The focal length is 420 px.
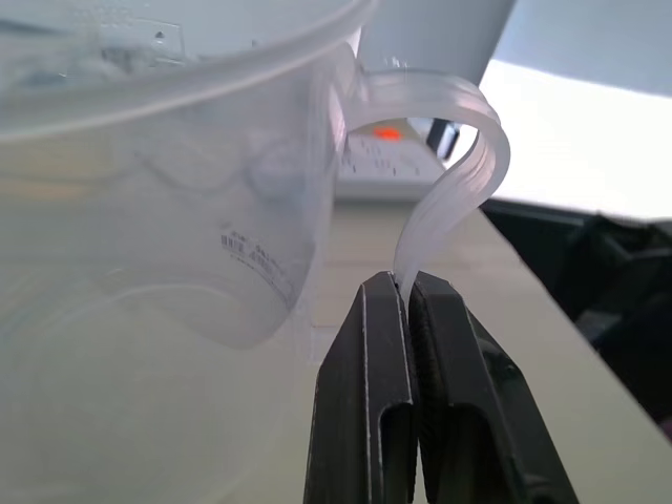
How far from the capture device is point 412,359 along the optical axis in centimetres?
6.6

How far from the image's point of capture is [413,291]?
0.255 ft

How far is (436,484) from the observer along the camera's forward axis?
0.06 meters

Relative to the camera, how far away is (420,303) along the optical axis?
2.88 inches

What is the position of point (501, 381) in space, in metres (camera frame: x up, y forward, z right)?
(-0.019, 0.061, 0.025)

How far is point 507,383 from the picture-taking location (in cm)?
6.1

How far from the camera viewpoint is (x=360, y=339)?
66 millimetres

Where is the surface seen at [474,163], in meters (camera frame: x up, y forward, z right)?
(0.018, 0.083, 0.029)

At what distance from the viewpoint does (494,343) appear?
6.7cm

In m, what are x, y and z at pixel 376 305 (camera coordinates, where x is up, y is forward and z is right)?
(-0.009, 0.073, 0.008)

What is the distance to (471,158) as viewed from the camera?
0.08 meters

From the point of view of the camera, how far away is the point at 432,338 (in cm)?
6.6
